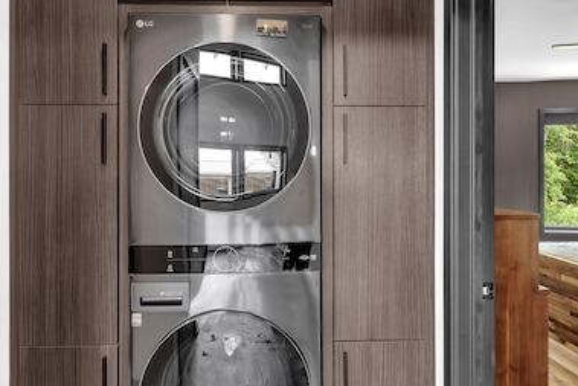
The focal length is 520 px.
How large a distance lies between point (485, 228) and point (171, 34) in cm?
129

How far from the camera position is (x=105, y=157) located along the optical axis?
185cm

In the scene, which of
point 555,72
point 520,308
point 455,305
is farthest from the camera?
point 555,72

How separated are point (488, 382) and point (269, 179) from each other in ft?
3.39

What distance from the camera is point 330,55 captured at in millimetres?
1904

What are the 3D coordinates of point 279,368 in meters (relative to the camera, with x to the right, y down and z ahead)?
(-0.04, 0.64, 1.91)

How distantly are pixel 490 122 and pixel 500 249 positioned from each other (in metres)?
0.83

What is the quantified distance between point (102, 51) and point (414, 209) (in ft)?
4.22

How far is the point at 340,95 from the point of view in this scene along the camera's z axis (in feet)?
6.24

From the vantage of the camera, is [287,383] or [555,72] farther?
[555,72]

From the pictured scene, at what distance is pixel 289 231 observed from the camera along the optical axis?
189 centimetres

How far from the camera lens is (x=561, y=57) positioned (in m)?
4.71

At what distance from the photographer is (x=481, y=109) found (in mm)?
1764

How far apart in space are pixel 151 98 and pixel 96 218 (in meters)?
0.48

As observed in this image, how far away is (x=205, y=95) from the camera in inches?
72.5

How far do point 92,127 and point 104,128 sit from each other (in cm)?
5

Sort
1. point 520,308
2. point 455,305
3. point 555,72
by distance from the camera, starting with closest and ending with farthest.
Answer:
point 455,305, point 520,308, point 555,72

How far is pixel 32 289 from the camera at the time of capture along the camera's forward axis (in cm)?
186

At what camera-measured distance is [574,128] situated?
20.6 feet

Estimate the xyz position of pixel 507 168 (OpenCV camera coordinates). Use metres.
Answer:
(2.60, -0.30, 6.22)

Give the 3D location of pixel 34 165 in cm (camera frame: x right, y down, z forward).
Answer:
(-93, -10, 184)

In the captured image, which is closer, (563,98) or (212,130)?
(212,130)

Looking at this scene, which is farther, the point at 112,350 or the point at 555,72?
the point at 555,72
